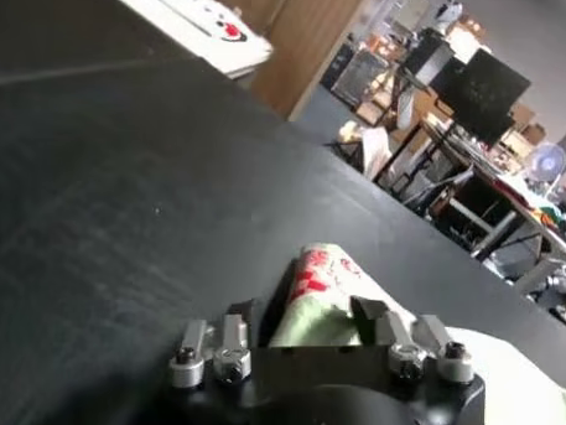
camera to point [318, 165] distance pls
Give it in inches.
20.3
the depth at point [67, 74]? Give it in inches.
12.7
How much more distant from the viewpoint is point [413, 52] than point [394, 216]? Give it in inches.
91.4
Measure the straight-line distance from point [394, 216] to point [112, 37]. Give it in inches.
15.6
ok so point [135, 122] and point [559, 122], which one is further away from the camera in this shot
point [559, 122]
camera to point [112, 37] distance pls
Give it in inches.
17.3
